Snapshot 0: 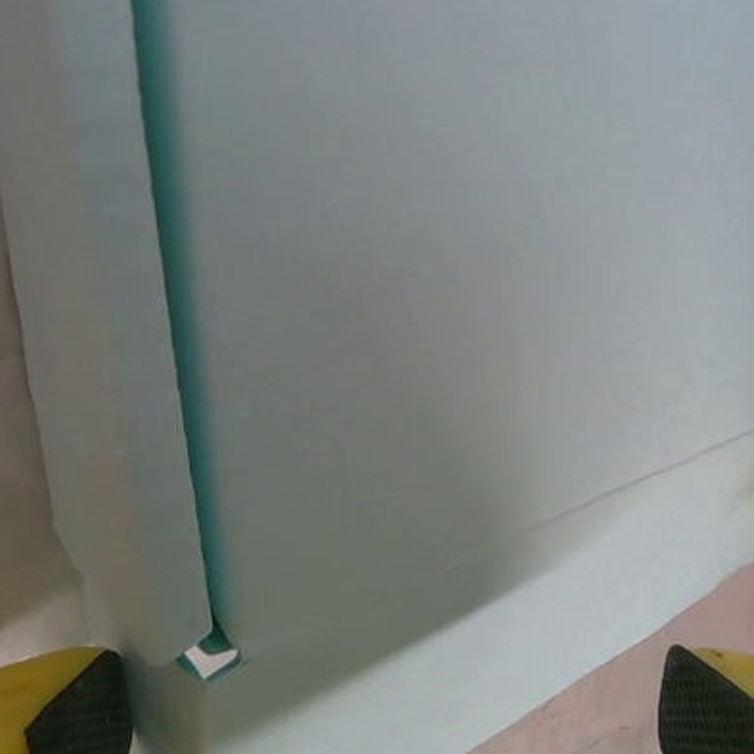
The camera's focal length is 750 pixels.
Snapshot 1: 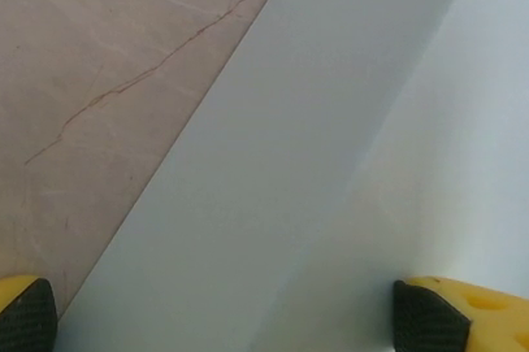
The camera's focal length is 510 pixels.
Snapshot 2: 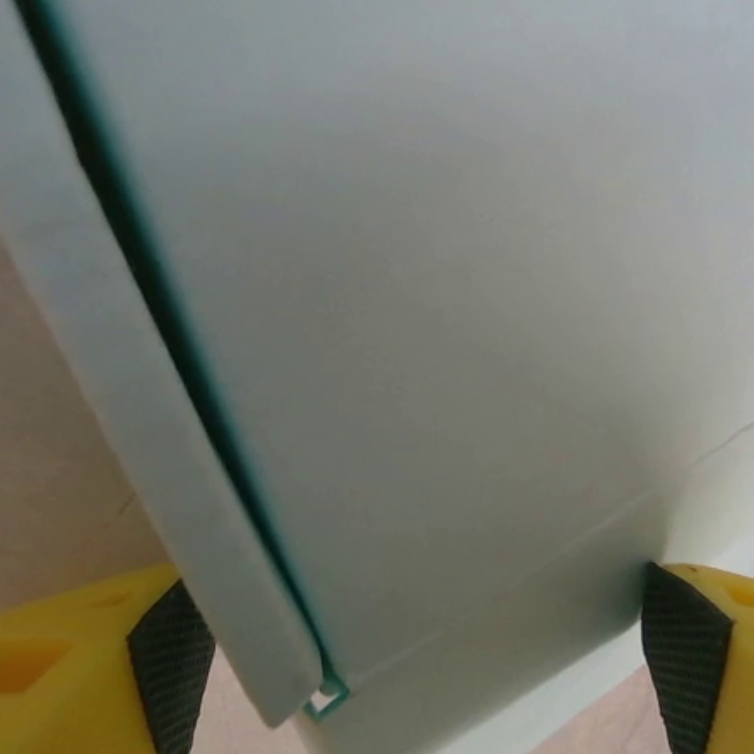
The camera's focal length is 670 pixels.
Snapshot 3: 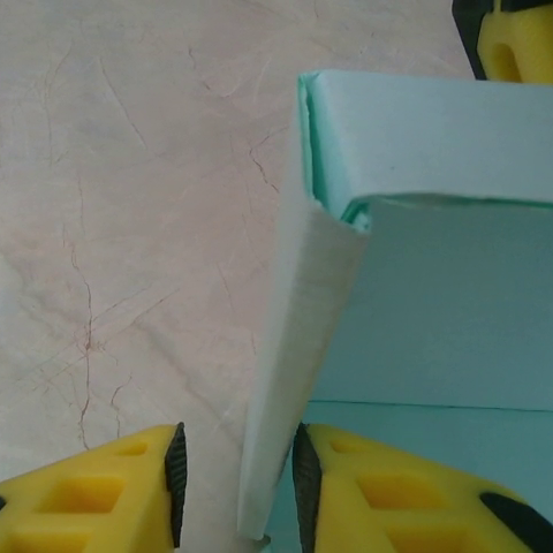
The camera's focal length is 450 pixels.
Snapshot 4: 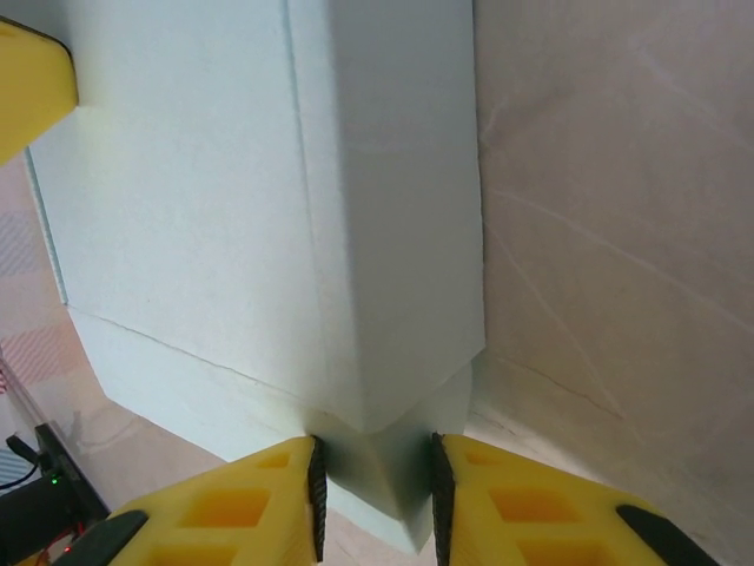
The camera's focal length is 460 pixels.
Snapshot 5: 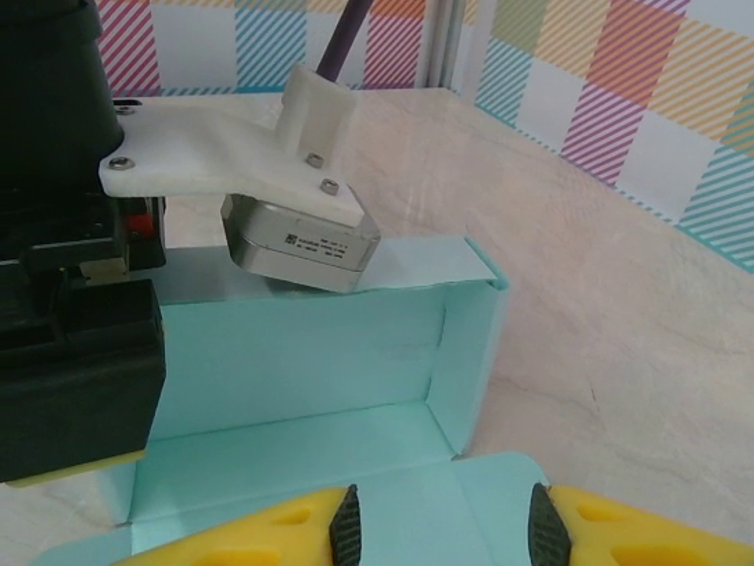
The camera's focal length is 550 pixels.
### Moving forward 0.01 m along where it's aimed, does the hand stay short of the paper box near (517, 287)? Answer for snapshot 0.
yes

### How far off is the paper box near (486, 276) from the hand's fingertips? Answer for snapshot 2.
0.050 m

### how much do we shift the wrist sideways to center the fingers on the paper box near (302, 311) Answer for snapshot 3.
0.007 m right

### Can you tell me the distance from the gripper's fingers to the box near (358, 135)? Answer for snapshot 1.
0.041 m

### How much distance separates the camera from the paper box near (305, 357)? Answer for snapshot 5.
0.244 m

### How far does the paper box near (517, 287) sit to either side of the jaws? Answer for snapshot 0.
0.015 m right

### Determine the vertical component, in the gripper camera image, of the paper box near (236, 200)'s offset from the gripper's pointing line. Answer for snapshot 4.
0.048 m up

